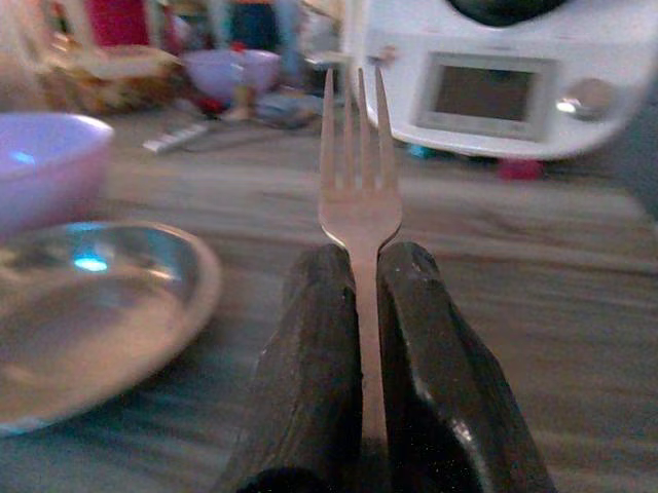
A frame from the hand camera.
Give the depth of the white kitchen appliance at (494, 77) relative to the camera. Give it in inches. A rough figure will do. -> 16
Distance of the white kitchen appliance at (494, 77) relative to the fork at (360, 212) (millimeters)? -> 351
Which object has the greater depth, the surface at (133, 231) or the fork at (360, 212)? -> surface at (133, 231)
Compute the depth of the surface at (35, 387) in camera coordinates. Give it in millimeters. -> 168
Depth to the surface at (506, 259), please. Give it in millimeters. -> 269
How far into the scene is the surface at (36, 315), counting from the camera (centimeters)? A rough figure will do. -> 21
